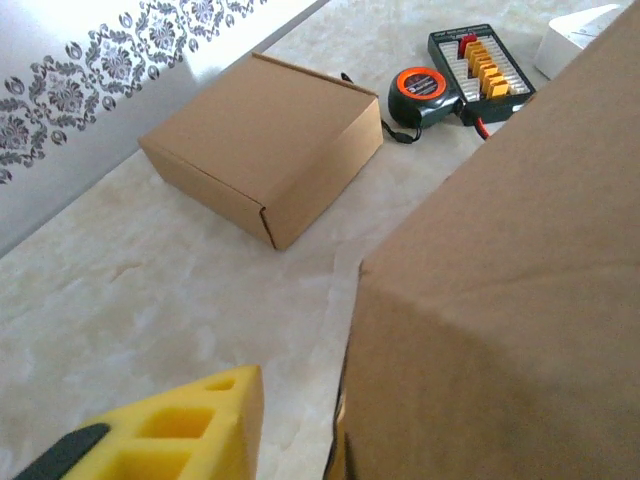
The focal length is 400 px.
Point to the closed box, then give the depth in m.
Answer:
(260, 140), 0.319 m

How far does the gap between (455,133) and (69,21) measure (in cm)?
36.1

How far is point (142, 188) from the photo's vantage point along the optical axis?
382 millimetres

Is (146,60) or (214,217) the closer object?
(214,217)

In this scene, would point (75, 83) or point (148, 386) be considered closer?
point (148, 386)

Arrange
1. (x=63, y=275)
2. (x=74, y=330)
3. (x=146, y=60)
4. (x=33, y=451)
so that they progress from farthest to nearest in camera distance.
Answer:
(x=146, y=60)
(x=63, y=275)
(x=74, y=330)
(x=33, y=451)

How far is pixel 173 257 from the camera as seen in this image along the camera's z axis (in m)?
0.329

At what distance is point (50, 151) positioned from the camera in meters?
0.377

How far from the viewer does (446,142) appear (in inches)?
14.25

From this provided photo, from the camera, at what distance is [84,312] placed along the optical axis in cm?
31.0

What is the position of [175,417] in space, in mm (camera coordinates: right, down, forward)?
(-25, 32, 72)

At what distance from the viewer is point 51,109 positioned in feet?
1.189

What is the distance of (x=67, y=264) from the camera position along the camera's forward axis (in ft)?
1.116

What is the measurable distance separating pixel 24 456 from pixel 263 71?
357 mm

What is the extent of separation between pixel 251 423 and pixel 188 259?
263mm

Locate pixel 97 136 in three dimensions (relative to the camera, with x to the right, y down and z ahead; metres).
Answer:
(-0.224, -0.111, 0.405)

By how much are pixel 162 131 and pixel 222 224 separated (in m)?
0.099

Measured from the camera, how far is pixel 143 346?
0.938 feet
